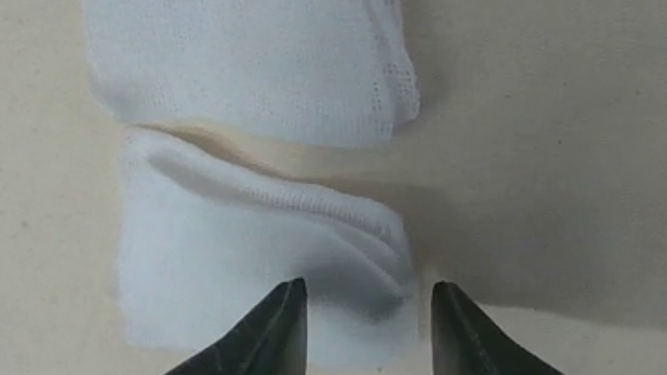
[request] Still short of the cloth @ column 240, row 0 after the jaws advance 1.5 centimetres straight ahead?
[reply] Yes.
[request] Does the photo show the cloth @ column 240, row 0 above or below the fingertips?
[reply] Above.
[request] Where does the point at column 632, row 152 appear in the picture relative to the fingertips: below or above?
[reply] Above.
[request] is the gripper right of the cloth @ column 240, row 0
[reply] Yes.
